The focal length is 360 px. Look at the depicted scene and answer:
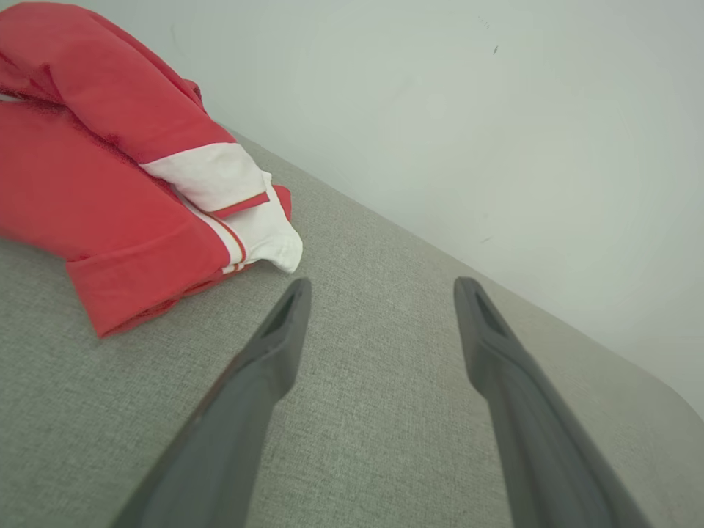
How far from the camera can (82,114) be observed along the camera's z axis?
19.5 cm

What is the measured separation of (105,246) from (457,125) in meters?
0.50

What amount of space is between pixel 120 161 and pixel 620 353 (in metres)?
0.92

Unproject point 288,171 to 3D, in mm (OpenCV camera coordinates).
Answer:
(-71, -106, 417)

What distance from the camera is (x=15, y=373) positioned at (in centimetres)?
15.2

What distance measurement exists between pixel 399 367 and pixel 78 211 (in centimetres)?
20.9

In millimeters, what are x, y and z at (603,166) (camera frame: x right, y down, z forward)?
(407, -160, 540)

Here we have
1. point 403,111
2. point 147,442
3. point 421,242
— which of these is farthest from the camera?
point 403,111

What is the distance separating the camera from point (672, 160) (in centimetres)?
52.2

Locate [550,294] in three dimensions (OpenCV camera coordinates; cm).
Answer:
(39.4, 6.0, 66.6)

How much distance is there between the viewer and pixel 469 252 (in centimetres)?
64.0

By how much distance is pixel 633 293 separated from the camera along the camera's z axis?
644 mm

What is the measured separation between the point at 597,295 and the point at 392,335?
1.945 feet

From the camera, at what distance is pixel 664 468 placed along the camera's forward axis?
33.3 centimetres

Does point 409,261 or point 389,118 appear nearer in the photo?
point 409,261

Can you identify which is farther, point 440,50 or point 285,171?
point 440,50

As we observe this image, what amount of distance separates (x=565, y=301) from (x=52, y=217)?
0.76 metres

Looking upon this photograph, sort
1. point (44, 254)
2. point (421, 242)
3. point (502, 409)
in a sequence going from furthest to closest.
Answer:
point (421, 242), point (44, 254), point (502, 409)

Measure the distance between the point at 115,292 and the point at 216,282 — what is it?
0.06 m

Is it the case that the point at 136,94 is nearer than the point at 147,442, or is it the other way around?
the point at 147,442

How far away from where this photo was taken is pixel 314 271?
0.29 metres

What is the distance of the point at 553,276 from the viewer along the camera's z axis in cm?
64.6

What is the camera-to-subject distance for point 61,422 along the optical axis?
5.83 inches
